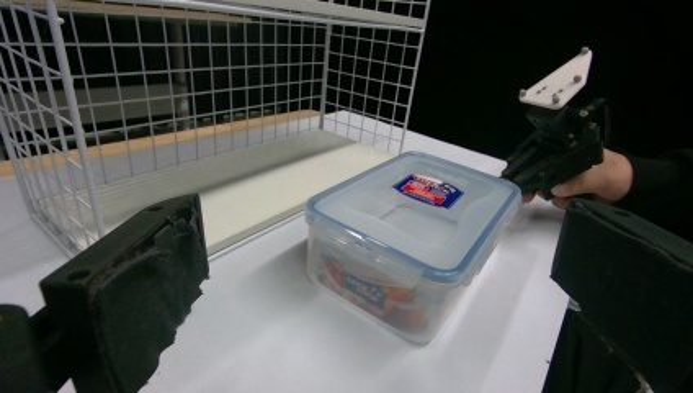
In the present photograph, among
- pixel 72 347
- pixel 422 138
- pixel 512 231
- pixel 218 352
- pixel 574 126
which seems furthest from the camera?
pixel 422 138

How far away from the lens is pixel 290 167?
1.454 feet

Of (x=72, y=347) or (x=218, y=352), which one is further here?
(x=218, y=352)

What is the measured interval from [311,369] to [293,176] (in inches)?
9.75

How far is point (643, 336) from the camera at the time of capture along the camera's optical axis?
0.225 ft

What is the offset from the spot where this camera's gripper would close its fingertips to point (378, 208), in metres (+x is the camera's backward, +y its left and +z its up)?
(-0.153, -0.014, -0.003)

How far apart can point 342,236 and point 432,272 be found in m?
0.064

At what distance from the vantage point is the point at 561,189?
366mm

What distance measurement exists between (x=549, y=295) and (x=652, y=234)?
0.272m

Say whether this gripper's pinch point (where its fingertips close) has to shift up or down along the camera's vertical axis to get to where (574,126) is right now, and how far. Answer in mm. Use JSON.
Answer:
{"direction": "up", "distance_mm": 73}

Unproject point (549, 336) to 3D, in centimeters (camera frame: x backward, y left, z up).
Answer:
(-26.2, -15.3, -10.5)

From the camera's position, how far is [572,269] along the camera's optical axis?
0.086m

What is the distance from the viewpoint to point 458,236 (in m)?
0.244

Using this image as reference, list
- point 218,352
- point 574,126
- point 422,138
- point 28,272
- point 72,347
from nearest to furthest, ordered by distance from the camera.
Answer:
point 72,347 < point 218,352 < point 28,272 < point 574,126 < point 422,138

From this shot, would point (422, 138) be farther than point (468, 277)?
Yes

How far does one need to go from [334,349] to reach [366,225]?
8.4 cm

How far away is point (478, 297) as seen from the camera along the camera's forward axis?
293 millimetres

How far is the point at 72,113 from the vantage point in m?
0.179

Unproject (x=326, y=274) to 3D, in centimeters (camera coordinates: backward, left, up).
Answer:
(-26.8, 1.4, -5.9)

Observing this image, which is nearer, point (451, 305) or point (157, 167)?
point (451, 305)

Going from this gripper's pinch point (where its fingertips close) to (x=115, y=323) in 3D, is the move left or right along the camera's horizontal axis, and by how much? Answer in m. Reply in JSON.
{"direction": "left", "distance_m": 0.049}

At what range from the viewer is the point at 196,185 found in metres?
0.374

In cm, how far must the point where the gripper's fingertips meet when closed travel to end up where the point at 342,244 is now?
13.4

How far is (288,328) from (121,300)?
194 millimetres

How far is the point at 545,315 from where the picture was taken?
0.282m

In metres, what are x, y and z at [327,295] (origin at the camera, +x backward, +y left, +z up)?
(-0.274, 0.013, -0.077)

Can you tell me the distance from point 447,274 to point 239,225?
19.3 cm
